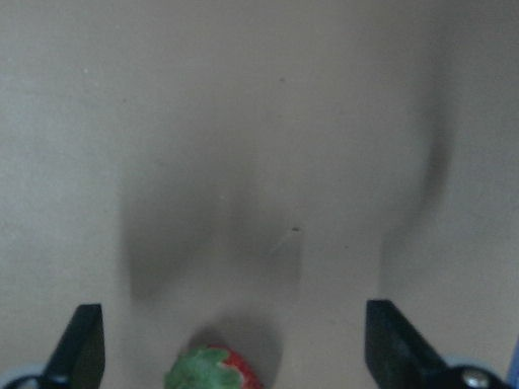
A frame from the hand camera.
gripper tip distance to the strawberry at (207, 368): 0.8 inches
